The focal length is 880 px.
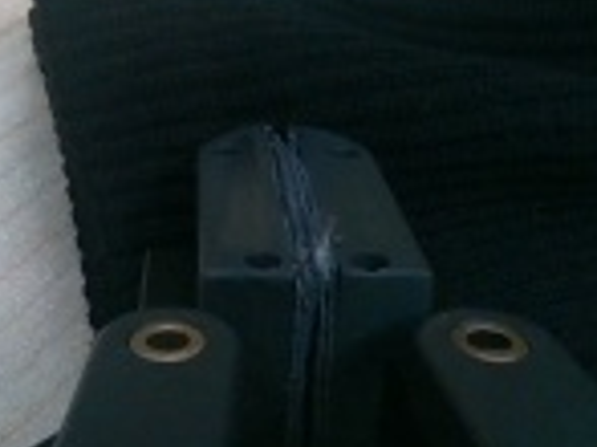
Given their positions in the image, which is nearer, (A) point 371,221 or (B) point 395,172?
(A) point 371,221

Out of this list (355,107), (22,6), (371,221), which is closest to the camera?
(371,221)

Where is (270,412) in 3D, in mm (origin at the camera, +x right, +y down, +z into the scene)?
(-3, 17, 82)

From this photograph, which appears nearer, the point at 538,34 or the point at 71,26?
the point at 71,26

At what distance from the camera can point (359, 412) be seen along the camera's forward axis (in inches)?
3.27

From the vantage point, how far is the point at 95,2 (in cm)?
10.4

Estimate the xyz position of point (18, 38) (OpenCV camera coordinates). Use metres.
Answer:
(-0.043, -0.028, 0.129)

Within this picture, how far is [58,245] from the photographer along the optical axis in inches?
4.57

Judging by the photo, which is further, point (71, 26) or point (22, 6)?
point (22, 6)

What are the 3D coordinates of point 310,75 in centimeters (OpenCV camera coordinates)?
(0.1, -1.8, 10.7)

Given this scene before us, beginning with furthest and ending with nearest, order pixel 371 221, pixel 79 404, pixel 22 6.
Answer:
1. pixel 22 6
2. pixel 371 221
3. pixel 79 404

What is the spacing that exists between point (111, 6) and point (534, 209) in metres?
0.058

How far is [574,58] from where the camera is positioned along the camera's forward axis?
14.1 cm

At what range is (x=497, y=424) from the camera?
6.7 centimetres

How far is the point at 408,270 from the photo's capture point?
0.264 ft

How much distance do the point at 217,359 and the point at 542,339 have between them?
28 millimetres

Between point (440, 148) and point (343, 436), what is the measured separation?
0.042m

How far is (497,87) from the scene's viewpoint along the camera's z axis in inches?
4.49

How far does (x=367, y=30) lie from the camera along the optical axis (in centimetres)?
11.8

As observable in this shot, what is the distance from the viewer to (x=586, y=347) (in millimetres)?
105

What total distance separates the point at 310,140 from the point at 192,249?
1.9 centimetres
